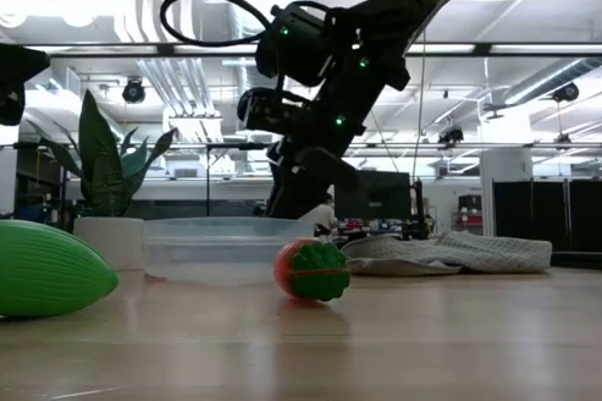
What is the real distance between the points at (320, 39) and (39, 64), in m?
0.27
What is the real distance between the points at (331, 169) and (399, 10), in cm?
17.5
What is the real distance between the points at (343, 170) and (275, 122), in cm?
8.2
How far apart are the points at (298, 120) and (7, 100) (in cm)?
33.6
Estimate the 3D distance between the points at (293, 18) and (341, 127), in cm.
12.4
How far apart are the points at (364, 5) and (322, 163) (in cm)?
16.8
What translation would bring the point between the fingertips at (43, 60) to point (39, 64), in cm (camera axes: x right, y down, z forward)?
-0.1, 0.5, -0.5
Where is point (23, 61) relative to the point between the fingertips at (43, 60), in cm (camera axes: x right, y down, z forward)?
-1.3, 0.4, -0.9
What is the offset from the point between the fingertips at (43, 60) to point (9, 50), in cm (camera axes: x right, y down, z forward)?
-2.5, -0.5, -1.2
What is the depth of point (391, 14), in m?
0.38
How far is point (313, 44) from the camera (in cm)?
39.5
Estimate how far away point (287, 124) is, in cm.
38.9
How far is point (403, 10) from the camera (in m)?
0.38
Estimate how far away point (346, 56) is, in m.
0.39
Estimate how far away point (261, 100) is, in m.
0.38
